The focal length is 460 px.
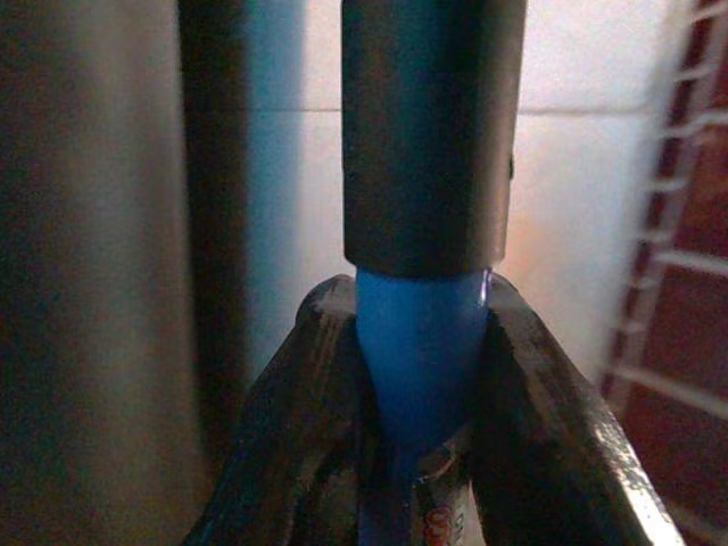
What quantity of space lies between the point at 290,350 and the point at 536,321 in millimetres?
38

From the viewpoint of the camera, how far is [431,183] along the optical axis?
2.28 inches

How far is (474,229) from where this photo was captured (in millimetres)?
61

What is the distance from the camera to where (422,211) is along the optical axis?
0.193ft

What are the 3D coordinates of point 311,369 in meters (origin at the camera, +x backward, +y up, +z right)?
(-0.064, -0.014, -0.008)

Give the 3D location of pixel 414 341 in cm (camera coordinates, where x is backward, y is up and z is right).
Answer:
(-6.5, -1.0, 0.7)

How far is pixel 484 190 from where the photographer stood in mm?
60

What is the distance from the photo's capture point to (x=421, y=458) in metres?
0.072

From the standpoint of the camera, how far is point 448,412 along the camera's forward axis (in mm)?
70

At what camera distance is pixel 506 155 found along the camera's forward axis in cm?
6.2

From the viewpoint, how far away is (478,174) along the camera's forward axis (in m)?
0.059

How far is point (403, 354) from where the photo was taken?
2.60 inches

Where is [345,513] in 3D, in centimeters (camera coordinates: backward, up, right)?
(-6.1, -3.2, -0.3)

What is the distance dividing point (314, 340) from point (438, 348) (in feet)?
0.059

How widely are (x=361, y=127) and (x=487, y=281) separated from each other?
0.092 ft

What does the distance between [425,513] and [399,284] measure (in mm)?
40

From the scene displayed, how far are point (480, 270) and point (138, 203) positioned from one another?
278mm

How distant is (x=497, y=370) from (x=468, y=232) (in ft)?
0.072
